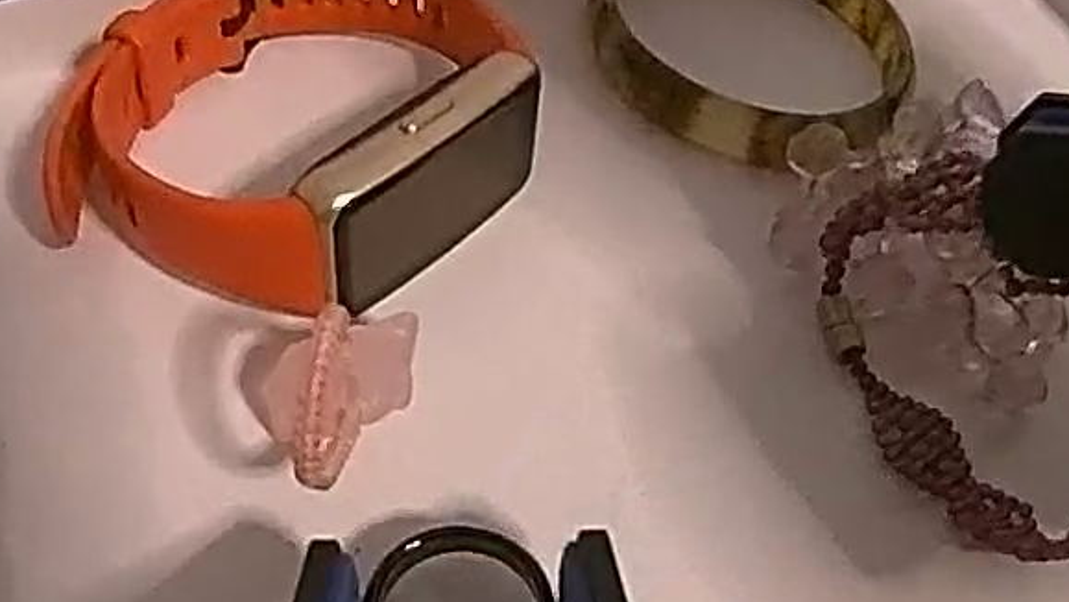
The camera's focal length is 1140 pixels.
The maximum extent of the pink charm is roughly 2 centimeters.
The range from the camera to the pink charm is 15 centimeters.
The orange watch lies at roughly 15 centimeters from the camera.
